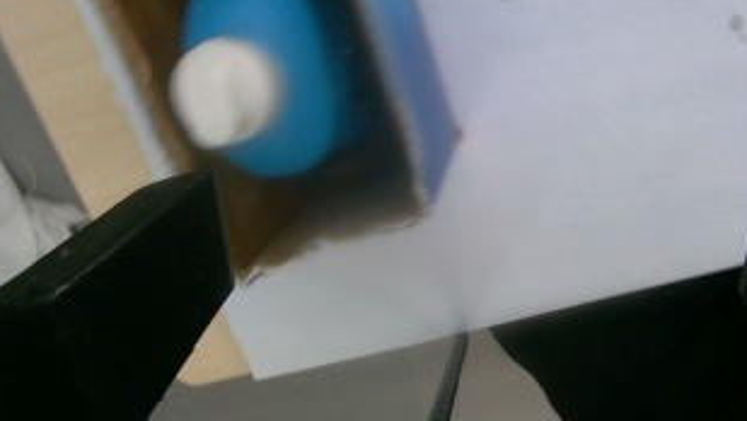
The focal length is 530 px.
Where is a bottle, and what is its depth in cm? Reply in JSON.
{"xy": [271, 71], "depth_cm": 17.2}
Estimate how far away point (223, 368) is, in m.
0.43
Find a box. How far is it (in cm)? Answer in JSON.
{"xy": [404, 97], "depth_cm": 20.4}
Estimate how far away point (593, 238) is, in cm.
36.9
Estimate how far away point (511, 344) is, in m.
0.54
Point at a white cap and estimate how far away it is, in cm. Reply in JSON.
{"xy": [230, 93], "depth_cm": 15.8}
